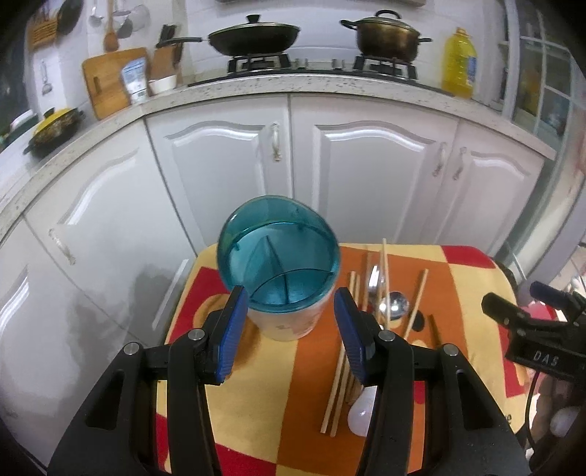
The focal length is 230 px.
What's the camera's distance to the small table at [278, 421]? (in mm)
It's roughly 196 mm from the lens.
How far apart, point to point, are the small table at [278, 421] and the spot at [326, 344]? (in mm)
Around 118 mm.
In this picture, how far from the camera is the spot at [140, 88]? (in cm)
It's about 60.0 cm away.
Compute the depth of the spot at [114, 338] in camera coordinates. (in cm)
Roughly 46.3 cm.
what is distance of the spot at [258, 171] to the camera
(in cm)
62.4 cm from the camera.
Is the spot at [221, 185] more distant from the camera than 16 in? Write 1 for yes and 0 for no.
1
